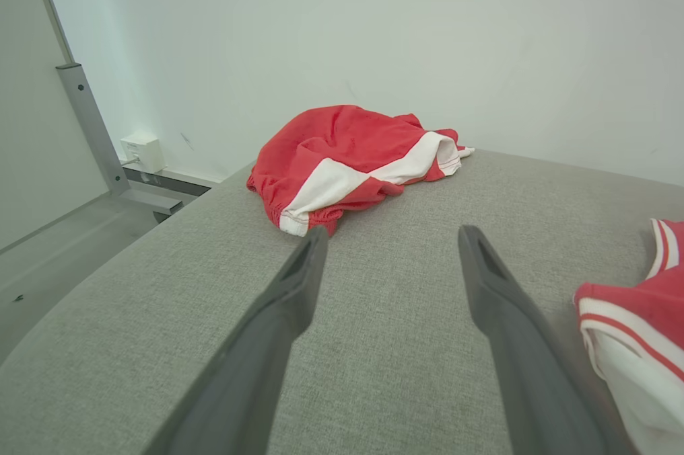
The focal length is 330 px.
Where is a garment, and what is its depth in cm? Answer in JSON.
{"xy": [347, 150], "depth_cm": 35.8}
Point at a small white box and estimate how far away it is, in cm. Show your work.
Pixel: (141, 144)
Edges: (137, 133), (150, 173)
Span in the image = √((150 − 137)² + (173 − 133)²) = 42 px
True span ≈ 10.9 cm
Depth = focal length × true span / span in the image = 330 × 10.9 / 42 = 85.6 cm
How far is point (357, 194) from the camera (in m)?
0.275
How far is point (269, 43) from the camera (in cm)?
65.5
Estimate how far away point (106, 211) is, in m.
0.792
